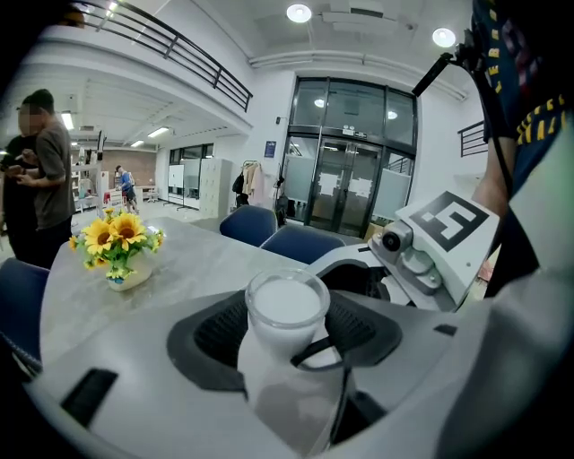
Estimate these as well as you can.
(1) Between the spot at pixel (163,222) and the spot at pixel (291,180), which is nearer the lens?
Solution: spot at pixel (163,222)
(2) How far is the spot at pixel (213,160) from where the picture was taken? I need it in m. Leave out the unit.
Solution: 3.45
(3) Calculate the distance from the spot at pixel (320,206) to the spot at pixel (291,180). I need it in m. Leave out the unit.
Solution: 1.12
(4) Which of the spot at pixel (244,176) and the spot at pixel (306,214) is at the greater distance from the camera?
Solution: spot at pixel (306,214)
(5) What depth would a depth sensor at the camera report for the spot at pixel (320,206)? I need it in m. Leave out the unit.
Solution: 3.69
(6) Now find how far the spot at pixel (213,160) is from the spot at pixel (163,222). I need it in m. Leave out the unit.
Solution: 3.75
(7) does the camera sit more than 7 m from the spot at pixel (230,206)
Reply YES or NO.
Solution: NO
